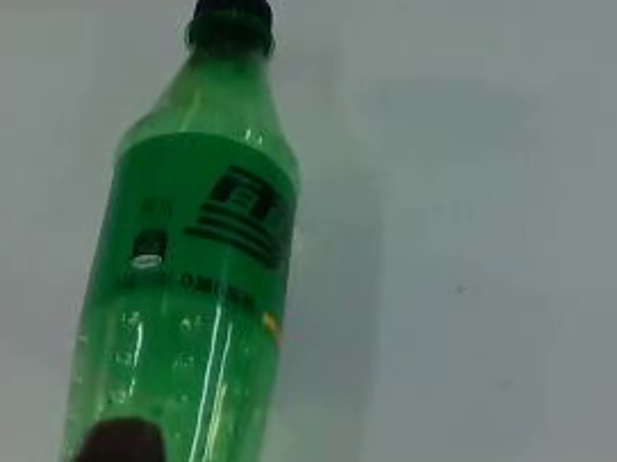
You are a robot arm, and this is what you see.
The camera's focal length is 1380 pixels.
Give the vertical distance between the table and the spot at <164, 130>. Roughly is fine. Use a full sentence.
Measured up from the table, the spot at <164, 130> is at 6 cm.
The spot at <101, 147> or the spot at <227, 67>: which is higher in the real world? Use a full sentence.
Of the spot at <101, 147> and the spot at <227, 67>, the spot at <227, 67> is higher.
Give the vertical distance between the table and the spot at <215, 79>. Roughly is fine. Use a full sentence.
Measured up from the table, the spot at <215, 79> is at 4 cm.
